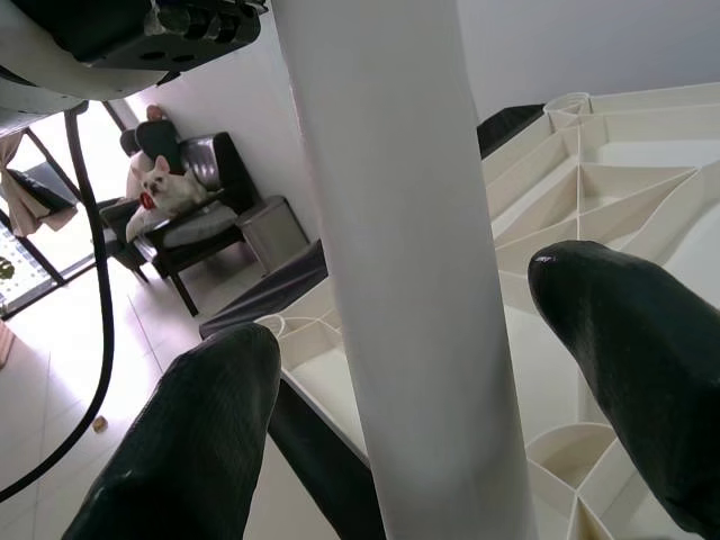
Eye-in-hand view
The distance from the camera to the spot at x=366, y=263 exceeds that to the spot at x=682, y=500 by 2.4 centimetres.
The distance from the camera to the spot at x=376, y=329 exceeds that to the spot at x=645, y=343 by 2.4 centimetres.
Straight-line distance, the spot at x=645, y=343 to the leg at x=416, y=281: 3.7 centimetres.
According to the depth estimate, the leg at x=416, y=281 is 8.5 centimetres from the camera.
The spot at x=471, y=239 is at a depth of 8.9 centimetres.
